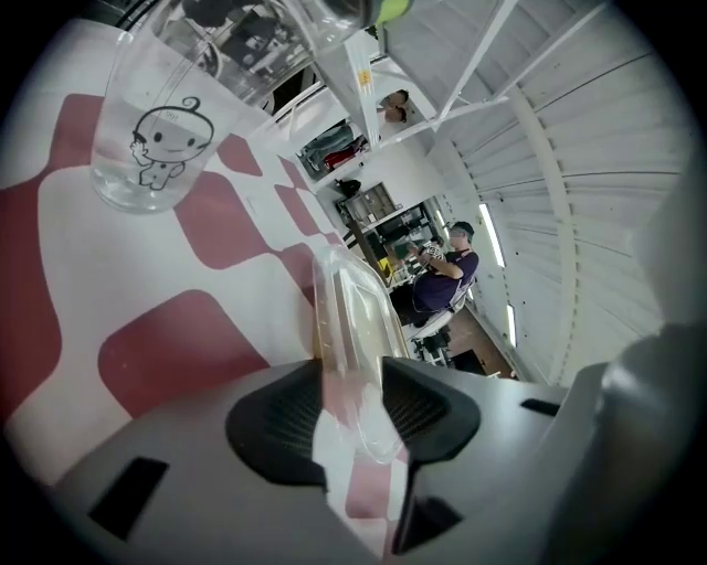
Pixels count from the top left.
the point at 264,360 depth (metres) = 0.09
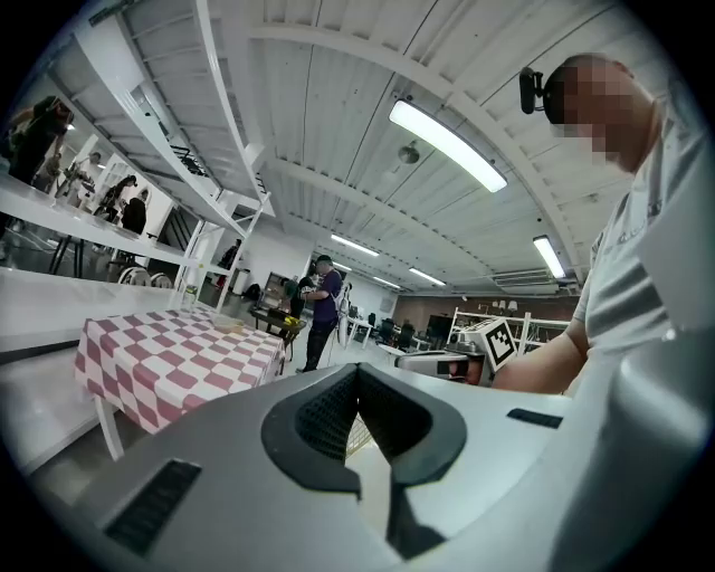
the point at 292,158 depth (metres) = 2.19
